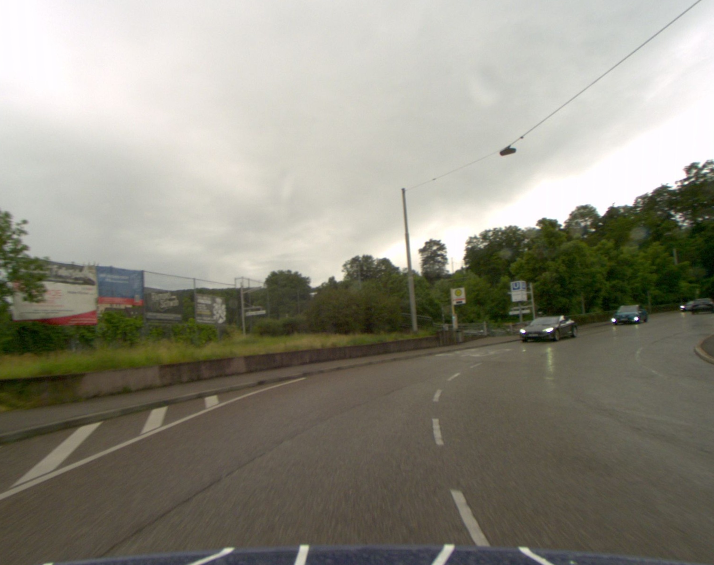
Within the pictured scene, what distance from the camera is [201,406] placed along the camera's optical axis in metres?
8.26

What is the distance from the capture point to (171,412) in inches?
301

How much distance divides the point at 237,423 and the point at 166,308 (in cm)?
1969

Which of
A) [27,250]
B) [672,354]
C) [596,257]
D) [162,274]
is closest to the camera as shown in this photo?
[27,250]

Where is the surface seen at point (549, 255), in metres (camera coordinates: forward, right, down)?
(41.66, 16.92, -2.18)

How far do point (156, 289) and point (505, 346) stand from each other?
65.4 ft

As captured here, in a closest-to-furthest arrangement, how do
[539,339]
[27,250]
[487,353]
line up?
[27,250] < [487,353] < [539,339]

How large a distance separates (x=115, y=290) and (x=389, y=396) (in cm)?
1776

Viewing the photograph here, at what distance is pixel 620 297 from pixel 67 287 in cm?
5658

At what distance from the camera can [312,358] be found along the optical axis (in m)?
15.9

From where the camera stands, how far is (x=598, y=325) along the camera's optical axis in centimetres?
3887

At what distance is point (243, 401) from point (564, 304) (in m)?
36.6

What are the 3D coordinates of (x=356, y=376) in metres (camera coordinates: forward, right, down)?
(13.00, -0.09, 2.91)

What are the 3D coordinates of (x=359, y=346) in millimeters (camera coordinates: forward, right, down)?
(19148, 3, 2894)

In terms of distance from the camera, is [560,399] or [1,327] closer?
[560,399]

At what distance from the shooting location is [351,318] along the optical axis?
23227 millimetres

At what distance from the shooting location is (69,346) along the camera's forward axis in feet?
60.4

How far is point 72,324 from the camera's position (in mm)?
18467

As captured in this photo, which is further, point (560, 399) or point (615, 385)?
point (615, 385)

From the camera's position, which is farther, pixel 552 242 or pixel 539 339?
pixel 552 242

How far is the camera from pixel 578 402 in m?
9.20

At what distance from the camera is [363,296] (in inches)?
997

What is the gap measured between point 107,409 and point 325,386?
5.42 metres
